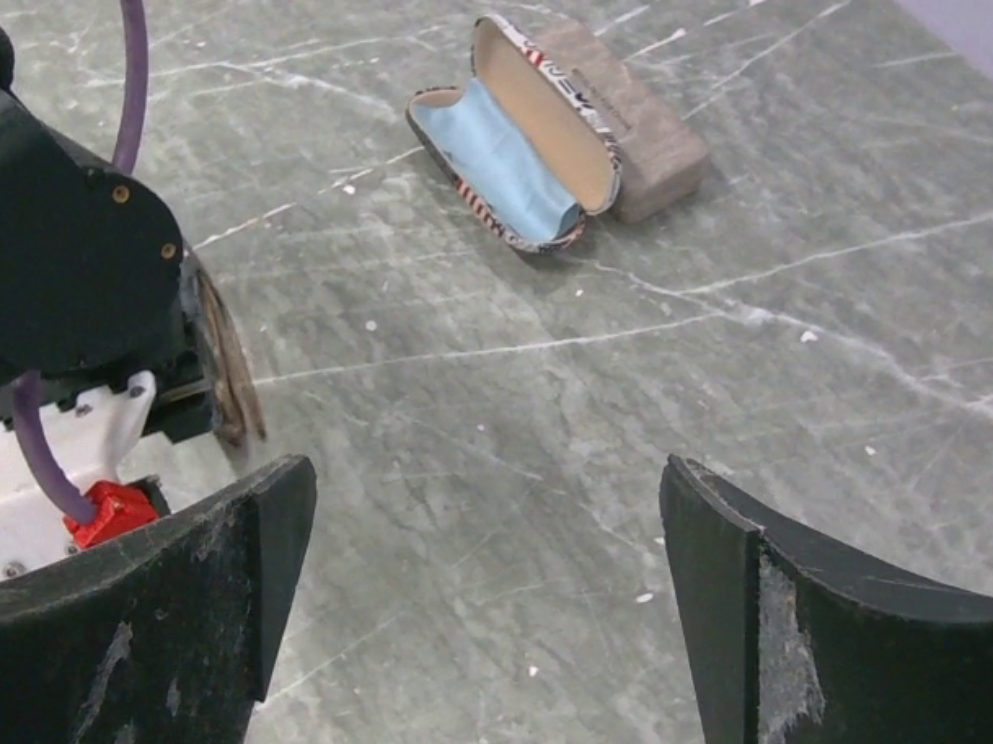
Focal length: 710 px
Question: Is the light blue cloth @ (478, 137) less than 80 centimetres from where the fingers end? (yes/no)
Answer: yes

